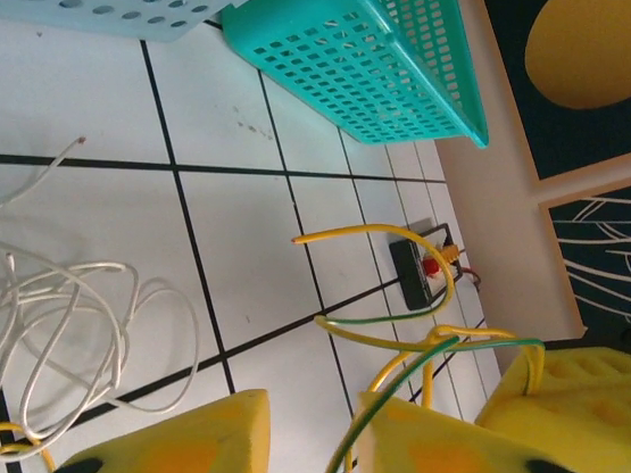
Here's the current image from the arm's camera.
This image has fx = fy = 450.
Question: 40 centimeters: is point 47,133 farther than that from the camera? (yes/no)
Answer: no

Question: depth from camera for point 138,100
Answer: 22.3 centimeters

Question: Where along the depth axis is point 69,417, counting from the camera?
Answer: 14.8 centimeters

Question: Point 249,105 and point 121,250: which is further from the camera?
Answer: point 249,105

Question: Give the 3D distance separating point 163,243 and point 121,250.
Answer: 2.3 centimeters

